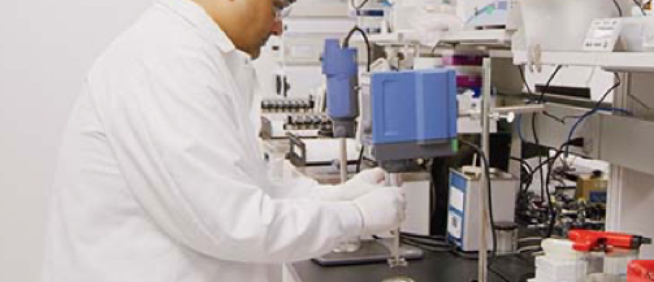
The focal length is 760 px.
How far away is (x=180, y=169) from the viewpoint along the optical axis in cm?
135

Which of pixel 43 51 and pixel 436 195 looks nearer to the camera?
pixel 436 195

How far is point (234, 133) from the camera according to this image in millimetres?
1465

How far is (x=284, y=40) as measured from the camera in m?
3.79

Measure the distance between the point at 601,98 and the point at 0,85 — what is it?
3006 millimetres

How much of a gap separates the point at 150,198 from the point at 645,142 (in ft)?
3.56

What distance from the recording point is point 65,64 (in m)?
3.96

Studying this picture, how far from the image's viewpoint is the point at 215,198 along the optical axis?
1.35 metres

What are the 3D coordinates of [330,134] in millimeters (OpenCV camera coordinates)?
(16, -25, 2909)

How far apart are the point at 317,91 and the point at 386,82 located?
6.82ft

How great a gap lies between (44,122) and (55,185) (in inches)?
98.2

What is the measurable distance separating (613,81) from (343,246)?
86 centimetres

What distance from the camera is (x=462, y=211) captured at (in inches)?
82.4

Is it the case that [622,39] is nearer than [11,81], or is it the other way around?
[622,39]

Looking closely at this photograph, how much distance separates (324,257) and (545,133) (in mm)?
759

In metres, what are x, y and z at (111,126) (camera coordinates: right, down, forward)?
(-0.39, -0.03, 1.44)

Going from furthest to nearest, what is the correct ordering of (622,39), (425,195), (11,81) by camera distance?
(11,81) > (425,195) > (622,39)

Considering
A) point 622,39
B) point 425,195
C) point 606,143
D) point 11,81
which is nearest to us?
point 622,39

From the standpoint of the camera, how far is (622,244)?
158cm

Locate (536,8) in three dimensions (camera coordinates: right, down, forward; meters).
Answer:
(0.45, -0.28, 1.60)

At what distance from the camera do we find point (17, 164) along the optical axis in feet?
13.0

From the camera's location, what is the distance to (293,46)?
12.5 ft
